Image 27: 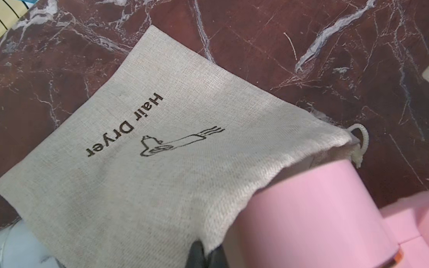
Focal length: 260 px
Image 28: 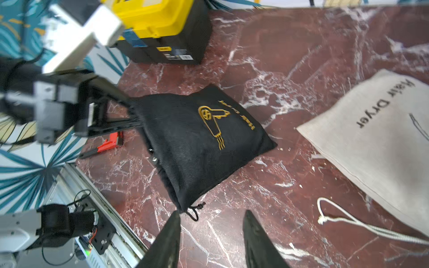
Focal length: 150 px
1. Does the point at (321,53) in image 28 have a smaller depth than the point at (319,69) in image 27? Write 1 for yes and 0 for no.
0
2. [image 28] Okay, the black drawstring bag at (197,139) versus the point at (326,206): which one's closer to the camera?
the black drawstring bag at (197,139)
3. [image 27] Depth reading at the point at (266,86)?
0.268m
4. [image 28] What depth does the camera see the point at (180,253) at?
0.351m
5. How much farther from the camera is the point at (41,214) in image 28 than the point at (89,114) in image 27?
0.081m
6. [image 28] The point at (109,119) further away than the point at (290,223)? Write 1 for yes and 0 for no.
0
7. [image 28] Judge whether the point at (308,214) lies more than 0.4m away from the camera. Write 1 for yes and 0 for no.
0
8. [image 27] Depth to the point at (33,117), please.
0.287m
